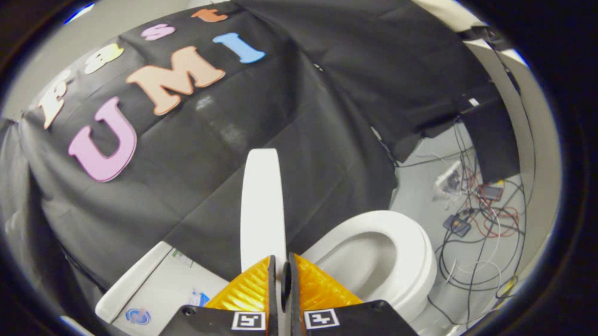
Operator: Seen from the camera, which is farther off, the black cloth wall at (253, 115) or the surface at (169, 110)? Answer in a sentence.
Robot: The black cloth wall at (253, 115) is the more distant one.
Operator: From where this photo was taken, how far away is the surface at (364, 192)? Tell me briefly.
Robot: Somewhere near 0.890 metres.
Operator: how far apart the surface at (404, 192) and the black cloth wall at (253, 115)
Answer in a sentence.
Robot: My estimate is 0.815 metres.
Operator: Please verify whether the lens is less than 2 metres from the surface at (433, 130). Yes or no?
Robot: Yes
Operator: What's the distance to the surface at (172, 250) from the camera position? Tell me briefly.
Robot: Roughly 0.381 metres from the viewpoint.
Operator: For my depth test, please say which of the surface at (237, 296) and the surface at (180, 267) is the farther object. Tell me briefly.
Robot: The surface at (180, 267), I'd say.
Operator: Estimate the true distance between the surface at (237, 296) and the surface at (433, 130). Tell me briefly.
Robot: Around 1.186 metres.
